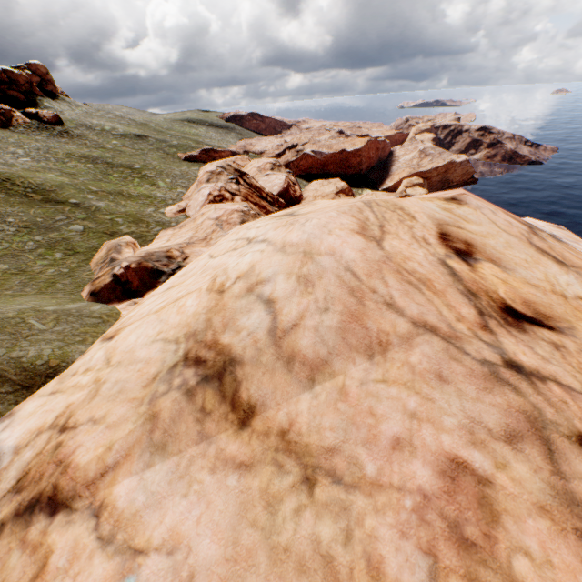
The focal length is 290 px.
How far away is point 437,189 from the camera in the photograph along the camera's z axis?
75.1m

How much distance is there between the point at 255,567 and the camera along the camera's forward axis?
2.33m

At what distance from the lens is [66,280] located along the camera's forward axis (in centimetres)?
2411

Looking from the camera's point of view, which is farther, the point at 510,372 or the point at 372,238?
the point at 372,238

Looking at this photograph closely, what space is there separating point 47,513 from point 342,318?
12.2 ft

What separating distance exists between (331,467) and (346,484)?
0.19 metres

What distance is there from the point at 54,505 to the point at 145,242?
111ft

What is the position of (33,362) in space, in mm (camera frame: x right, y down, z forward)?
(-12562, 3478, 14180)

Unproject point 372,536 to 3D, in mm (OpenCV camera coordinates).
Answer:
(651, 1959, 2326)

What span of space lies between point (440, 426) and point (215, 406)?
2.37 metres

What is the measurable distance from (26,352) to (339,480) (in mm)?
17886

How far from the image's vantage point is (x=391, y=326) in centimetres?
364

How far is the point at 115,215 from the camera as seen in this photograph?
3528 centimetres

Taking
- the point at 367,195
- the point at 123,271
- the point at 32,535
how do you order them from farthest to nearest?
the point at 367,195 → the point at 123,271 → the point at 32,535

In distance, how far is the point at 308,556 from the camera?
2311 mm

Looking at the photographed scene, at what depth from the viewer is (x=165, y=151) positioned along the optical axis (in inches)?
2559

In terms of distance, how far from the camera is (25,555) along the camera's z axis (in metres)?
2.71

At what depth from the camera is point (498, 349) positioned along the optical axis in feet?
11.6

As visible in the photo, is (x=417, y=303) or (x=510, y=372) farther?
(x=417, y=303)

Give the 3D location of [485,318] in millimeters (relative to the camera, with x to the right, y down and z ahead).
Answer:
(2679, 383, 4016)

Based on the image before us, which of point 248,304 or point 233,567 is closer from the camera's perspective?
point 233,567

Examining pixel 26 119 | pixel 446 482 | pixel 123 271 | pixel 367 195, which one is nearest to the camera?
pixel 446 482

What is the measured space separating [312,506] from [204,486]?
1067mm
